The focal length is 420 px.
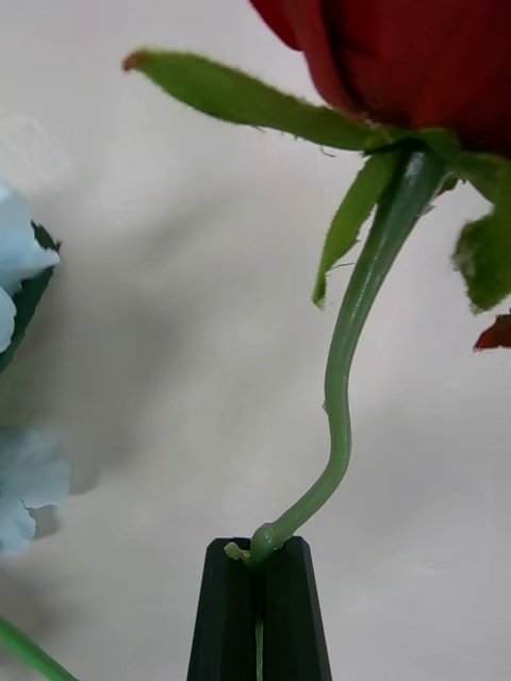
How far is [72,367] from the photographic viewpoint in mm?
167

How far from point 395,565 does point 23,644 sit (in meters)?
0.190

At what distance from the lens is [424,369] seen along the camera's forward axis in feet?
0.561

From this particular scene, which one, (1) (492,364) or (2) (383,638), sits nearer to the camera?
(1) (492,364)

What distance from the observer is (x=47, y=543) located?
0.629 ft

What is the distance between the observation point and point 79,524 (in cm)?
18.9

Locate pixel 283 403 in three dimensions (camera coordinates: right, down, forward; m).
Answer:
(0.014, 0.026, 0.174)

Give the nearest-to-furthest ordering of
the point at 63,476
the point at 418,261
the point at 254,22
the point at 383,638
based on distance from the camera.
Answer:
the point at 254,22 < the point at 418,261 < the point at 63,476 < the point at 383,638

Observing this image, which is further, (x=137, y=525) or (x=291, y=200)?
(x=137, y=525)

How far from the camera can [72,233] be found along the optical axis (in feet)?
0.499

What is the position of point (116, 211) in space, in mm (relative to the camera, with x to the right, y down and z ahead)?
(-48, -47, 150)

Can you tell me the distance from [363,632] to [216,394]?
0.153m

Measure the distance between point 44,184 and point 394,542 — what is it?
21.2 cm

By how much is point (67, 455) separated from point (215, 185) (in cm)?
12.7

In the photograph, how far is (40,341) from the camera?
0.537 feet

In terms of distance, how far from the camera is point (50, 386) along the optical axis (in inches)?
6.67

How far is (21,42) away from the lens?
134mm

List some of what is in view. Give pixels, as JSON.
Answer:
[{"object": "rose", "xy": [409, 64]}]
